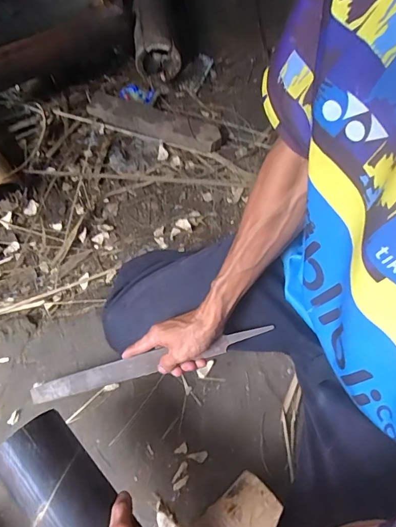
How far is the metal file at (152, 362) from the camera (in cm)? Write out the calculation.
Edge pixels: (31, 395), (272, 329)
True span ≈ 33.3 cm
Span in pixels = √((272 - 31)² + (395 - 329)²) = 250 px
Focal length ≈ 400 px
Distance from the camera = focal length × true span / span in pixels = 400 × 33.3 / 250 = 53.3 cm
